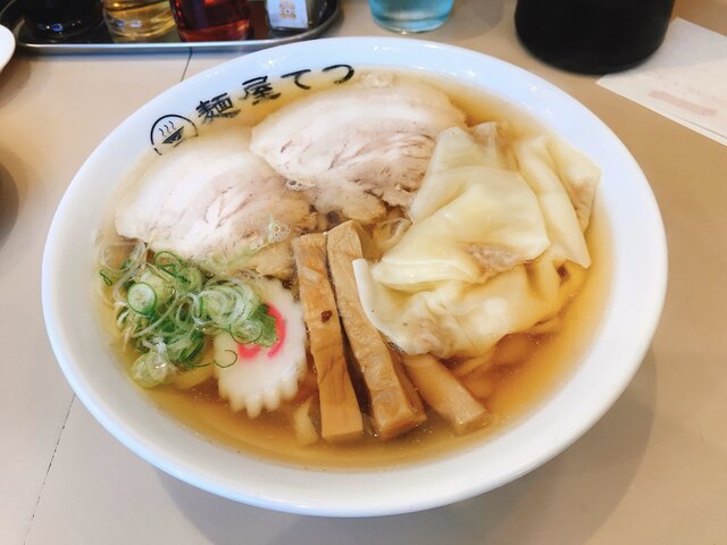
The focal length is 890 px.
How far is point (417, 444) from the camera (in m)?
0.274
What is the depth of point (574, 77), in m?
0.429
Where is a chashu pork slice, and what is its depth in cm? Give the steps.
Location: (357, 143)
Endpoints: (268, 161), (464, 120)
Size in the image = √((464 - 268)² + (161 - 120)²) = 200 px
Real size ≈ 7.9 cm
Depth = focal length · real size / size in the image = 890 · 7.9 / 200 = 35.2 cm
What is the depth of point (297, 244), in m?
0.317
